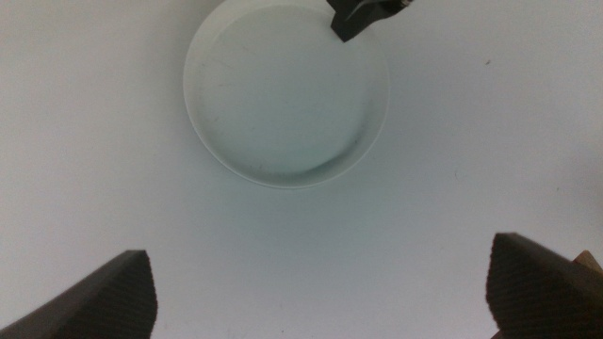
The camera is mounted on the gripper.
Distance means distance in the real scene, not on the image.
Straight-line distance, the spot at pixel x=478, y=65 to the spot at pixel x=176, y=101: 334 mm.
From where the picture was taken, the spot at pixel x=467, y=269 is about 427 mm away.
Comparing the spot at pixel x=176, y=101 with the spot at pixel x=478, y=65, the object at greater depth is the spot at pixel x=478, y=65.
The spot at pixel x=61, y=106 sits 378 mm from the camera.
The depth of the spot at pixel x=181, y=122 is 398 mm.
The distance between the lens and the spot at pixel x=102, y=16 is 405 mm.
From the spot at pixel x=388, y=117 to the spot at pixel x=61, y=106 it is 311 mm.
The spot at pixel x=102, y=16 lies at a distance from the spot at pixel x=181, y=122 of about 127 mm.
